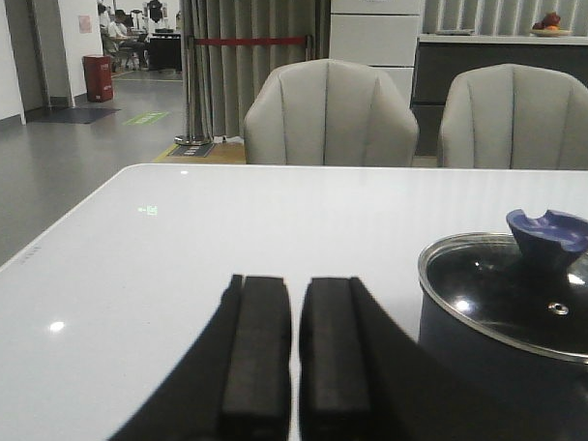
Operator: Find a pot. Give the pixel, then the depth in cm.
Robot: 471,365, 31 centimetres
Operator: How far is the surface at 535,86 from me, looking through this camera?
Robot: 131 centimetres
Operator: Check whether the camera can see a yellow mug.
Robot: no
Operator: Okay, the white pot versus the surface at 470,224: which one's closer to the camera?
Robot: not in view
Operator: Which is the closer of the two, the surface at 239,248 or the surface at 380,162?
Robot: the surface at 239,248
